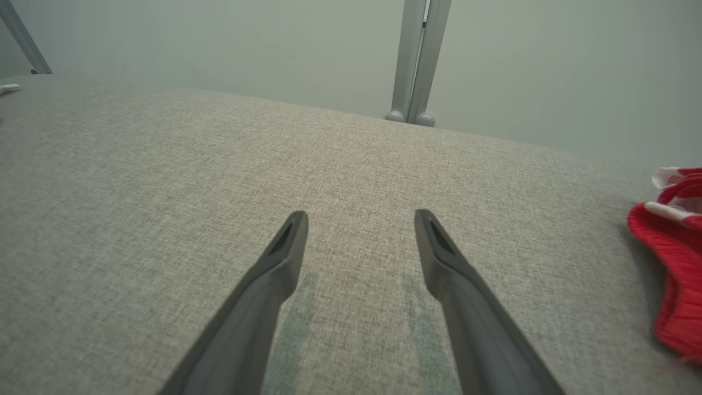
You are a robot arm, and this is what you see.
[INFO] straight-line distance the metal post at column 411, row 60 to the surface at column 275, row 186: 41.0 cm
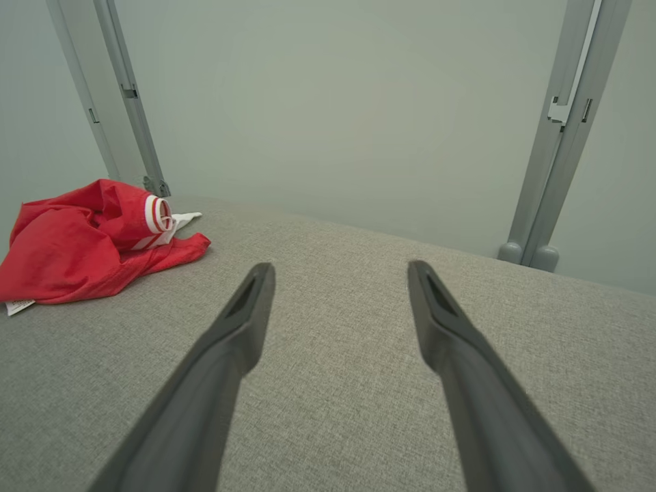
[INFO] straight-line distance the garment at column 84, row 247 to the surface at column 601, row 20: 66.2 cm
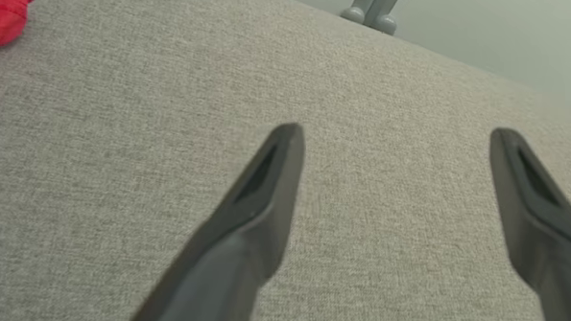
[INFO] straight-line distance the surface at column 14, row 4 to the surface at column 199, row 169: 10.8 cm
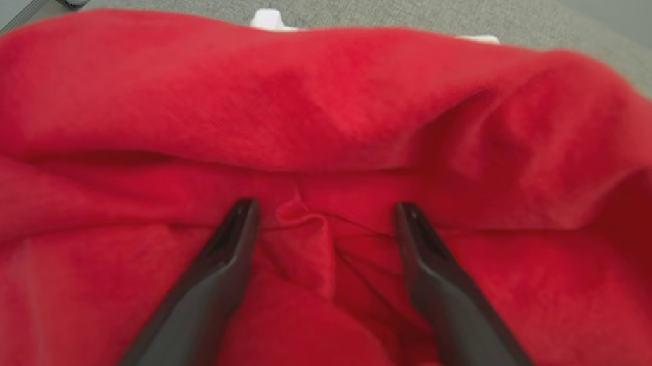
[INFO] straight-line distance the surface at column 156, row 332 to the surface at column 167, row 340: 0.3 cm
